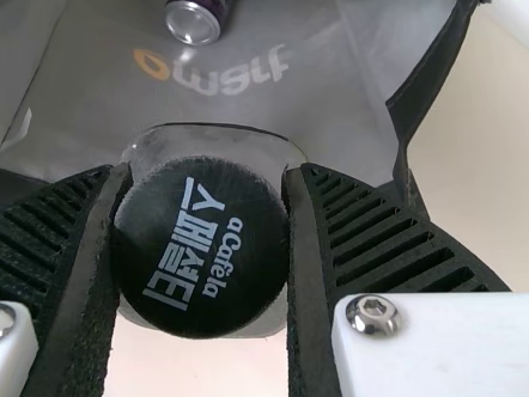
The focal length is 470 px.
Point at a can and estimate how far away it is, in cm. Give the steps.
Pixel: (193, 18)
Opposite edges: (165, 17), (225, 17)
Size in pixels = 225 - 165 = 60 px
Physical size ~ 5.5 cm
Depth = focal length * physical size / size in pixels = 470 * 5.5 / 60 = 43.1 cm
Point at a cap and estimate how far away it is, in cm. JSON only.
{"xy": [200, 245], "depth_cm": 9.5}
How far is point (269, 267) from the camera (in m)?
0.096
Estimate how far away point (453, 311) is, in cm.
6.3
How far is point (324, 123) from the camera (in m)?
0.335
